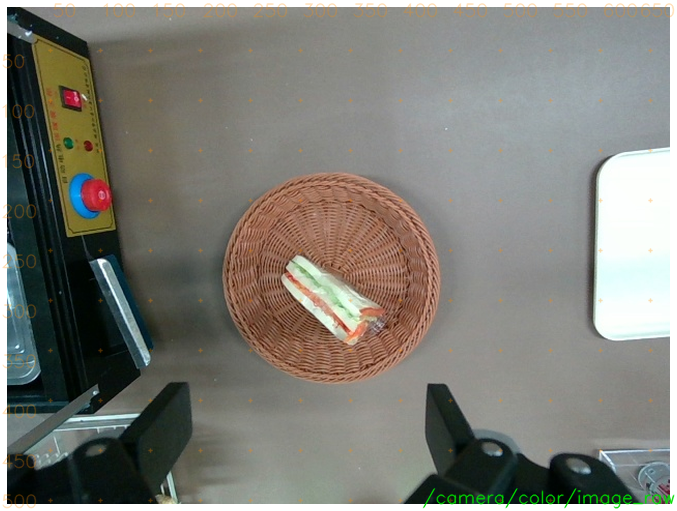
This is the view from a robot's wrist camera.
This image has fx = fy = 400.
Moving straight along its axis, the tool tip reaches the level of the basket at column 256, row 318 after 0.410 m.
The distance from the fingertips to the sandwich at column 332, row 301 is 0.338 m.
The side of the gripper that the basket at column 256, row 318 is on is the left.
